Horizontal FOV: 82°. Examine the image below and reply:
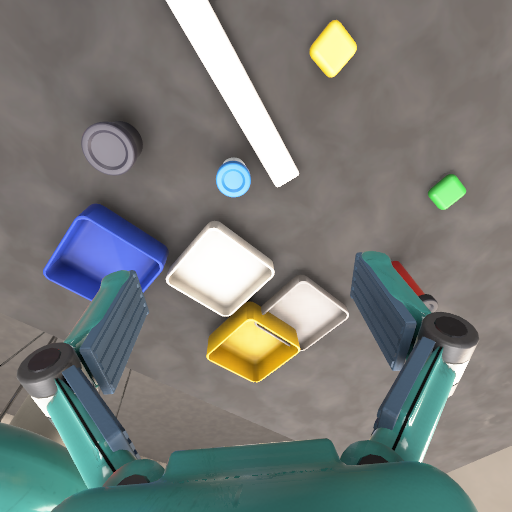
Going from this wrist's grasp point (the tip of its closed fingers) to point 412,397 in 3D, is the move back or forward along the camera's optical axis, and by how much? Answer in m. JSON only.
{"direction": "back", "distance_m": 0.064}

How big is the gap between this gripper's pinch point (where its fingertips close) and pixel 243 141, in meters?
0.179

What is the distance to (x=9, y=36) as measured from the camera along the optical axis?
0.222 metres

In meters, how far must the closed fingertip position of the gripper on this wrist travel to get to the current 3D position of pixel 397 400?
0.078

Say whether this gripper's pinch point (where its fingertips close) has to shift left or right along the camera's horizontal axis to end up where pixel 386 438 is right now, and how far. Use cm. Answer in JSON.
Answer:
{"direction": "right", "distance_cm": 3.5}

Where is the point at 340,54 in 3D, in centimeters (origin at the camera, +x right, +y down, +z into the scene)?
(6.6, -15.7, 22.9)

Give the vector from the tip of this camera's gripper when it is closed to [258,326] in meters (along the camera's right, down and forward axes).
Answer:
(0.007, 0.077, 0.233)

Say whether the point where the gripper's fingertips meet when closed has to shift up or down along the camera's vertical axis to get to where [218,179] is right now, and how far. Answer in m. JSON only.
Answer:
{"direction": "up", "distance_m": 0.078}

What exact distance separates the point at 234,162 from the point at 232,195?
2.8 centimetres

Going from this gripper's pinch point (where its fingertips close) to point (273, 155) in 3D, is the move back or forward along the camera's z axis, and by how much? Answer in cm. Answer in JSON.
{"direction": "forward", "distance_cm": 13.2}

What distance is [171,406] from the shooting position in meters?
1.835

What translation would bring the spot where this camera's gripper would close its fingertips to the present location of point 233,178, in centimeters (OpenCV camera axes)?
(-1.6, -7.9, 11.9)

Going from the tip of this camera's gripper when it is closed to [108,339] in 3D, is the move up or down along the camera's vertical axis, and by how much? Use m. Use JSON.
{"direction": "down", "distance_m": 0.017}

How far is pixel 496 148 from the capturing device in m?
0.286

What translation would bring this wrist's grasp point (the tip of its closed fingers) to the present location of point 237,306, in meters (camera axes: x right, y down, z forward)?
(-0.018, 0.047, 0.209)

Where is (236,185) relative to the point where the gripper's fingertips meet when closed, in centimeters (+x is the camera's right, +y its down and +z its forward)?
(-1.3, -7.4, 12.3)

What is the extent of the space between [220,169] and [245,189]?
2.7 cm

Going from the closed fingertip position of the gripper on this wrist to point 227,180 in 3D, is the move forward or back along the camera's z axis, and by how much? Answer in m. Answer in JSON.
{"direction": "forward", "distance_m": 0.120}

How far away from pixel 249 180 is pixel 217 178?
2.8 centimetres

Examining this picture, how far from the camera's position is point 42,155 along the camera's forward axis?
268 millimetres
